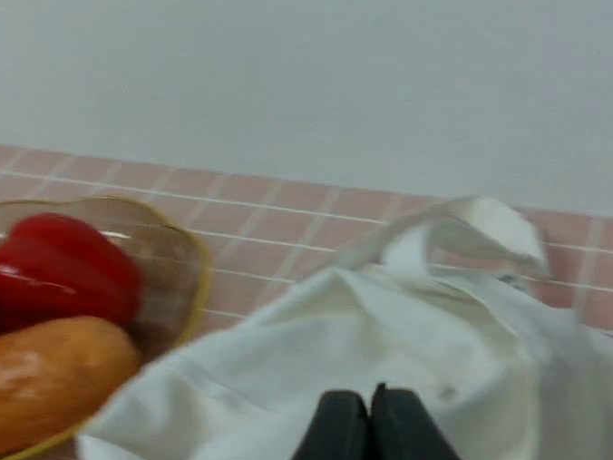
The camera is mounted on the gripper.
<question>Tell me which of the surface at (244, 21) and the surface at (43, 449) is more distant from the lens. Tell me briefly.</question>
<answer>My answer is the surface at (244, 21).</answer>
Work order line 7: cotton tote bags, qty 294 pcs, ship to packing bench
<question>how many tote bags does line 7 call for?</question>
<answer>Line 7 calls for 294 pcs.</answer>
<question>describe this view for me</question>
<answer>A crumpled white cloth bag lies on a brownish-pink tiled surface beside a gold-rimmed bowl holding a red and an orange-brown item, with dark gripper tips at the bottom edge and a pale wall behind.</answer>
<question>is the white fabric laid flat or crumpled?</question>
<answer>crumpled</answer>
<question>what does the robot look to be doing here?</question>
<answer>It seems to be moving in on the white fabric item, probably to grasp it.</answer>
